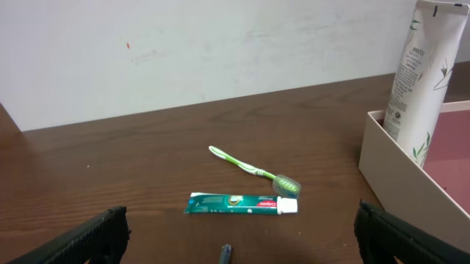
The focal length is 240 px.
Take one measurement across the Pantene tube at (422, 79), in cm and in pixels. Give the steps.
Real size ≈ 4.8 cm
Edges: (397, 72), (446, 86)
Size in pixels = sqrt((446 - 397)^2 + (86 - 72)^2) = 51 px
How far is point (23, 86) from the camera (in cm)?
56.9
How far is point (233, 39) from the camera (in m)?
0.544
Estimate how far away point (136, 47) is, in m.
0.539
